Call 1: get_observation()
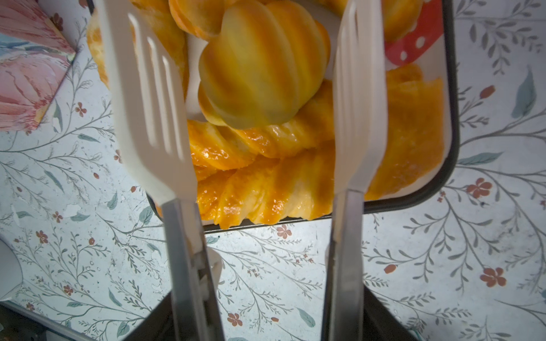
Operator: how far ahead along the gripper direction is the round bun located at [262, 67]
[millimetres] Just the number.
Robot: 43
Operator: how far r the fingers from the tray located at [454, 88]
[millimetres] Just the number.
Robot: 163
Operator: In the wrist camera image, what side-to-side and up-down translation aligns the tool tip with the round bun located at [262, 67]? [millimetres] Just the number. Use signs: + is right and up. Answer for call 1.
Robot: [-3, 86]
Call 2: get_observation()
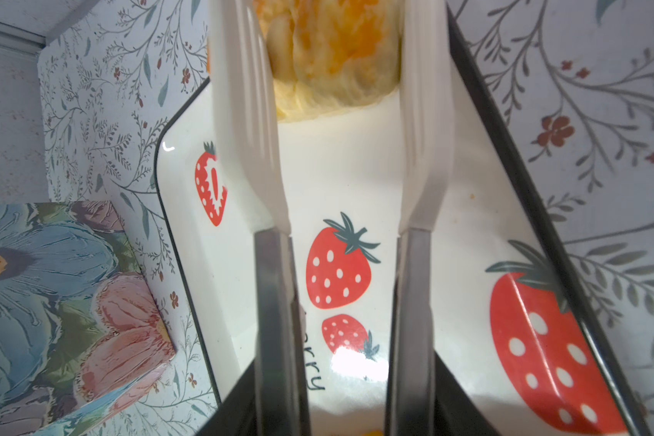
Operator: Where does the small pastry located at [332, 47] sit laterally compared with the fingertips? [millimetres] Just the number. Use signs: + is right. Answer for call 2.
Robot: -5
